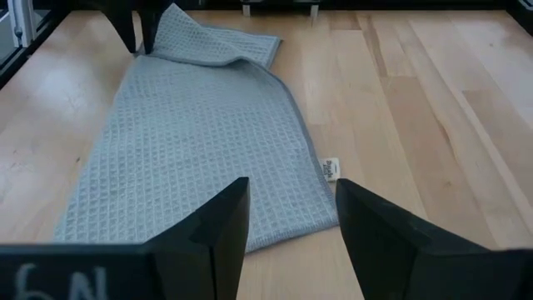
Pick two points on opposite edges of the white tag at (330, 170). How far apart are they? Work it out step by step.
True size ≈ 2.4 cm
Edges: (329, 158), (332, 182)
Size in the image = √((332 - 329)² + (182 - 158)²) = 24 px
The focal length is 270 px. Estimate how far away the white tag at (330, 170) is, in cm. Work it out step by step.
Depth = focal length · true size / size in the image = 270 · 2.4 / 24 = 27.0 cm
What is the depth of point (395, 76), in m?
0.34
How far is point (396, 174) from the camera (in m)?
0.25
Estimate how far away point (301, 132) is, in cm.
28.2
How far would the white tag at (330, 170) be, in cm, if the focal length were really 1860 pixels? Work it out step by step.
Depth = focal length · true size / size in the image = 1860 · 2.4 / 24 = 186.0 cm
